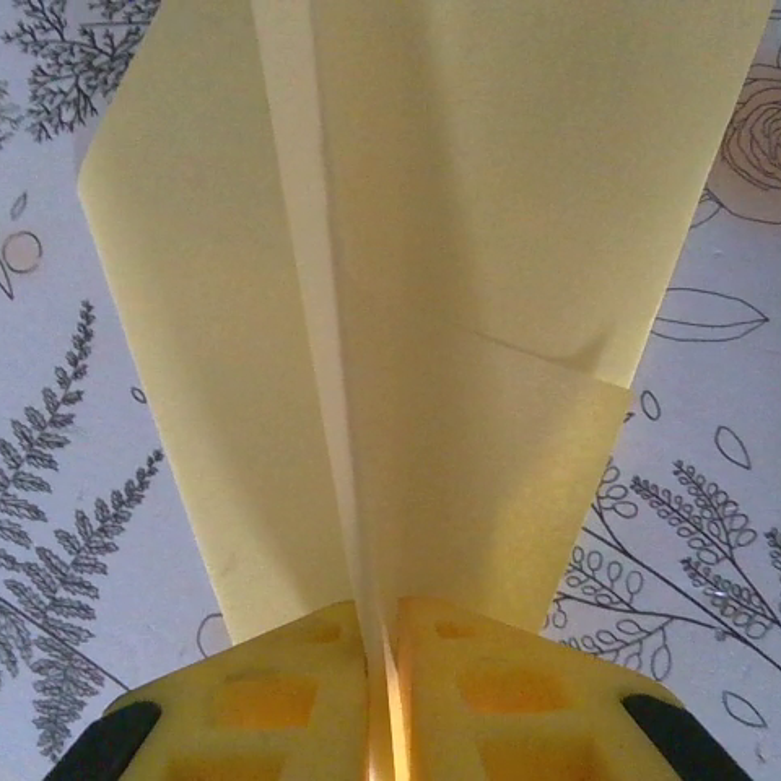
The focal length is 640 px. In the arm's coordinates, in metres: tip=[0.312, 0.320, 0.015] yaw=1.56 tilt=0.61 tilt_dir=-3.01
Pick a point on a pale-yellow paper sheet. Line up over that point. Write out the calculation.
Pale-yellow paper sheet: at (388, 223)
Where the gripper would land: (389, 630)
Error right in the picture ~ 0.001 m
Error up in the picture ~ 0.062 m
Picture right, in the arm's axes = (cos(yaw), sin(yaw)) = (cos(1.56), sin(1.56)) = (0.011, 1.000)
Picture up, in the arm's axes = (-sin(yaw), cos(yaw)) = (-1.000, 0.011)
Move = error right * picture right + error up * picture up = 0.001 * (0.011, 1.000) + 0.062 * (-1.000, 0.011) = (-0.062, 0.002) m
New position = tip + move = (0.312, 0.320) + (-0.062, 0.002) = (0.250, 0.322) m
Length of the move = sqrt((-0.062)**2 + 0.002**2) = 0.062 m
Lined up already (within 0.02 m)? 0.062 >= 0.02, so no
